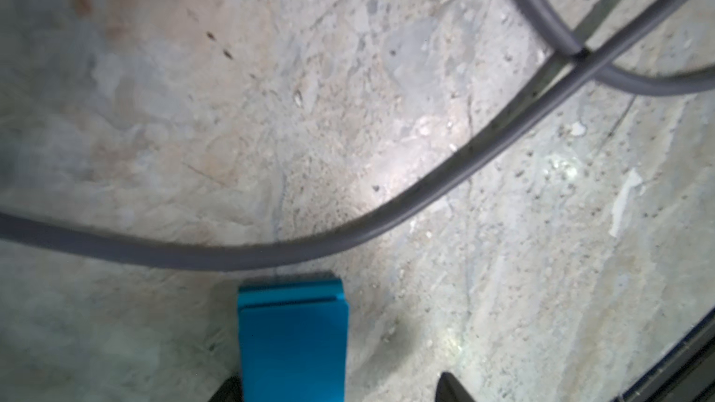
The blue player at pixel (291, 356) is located 0.8 inches from the end effector's fingertips.
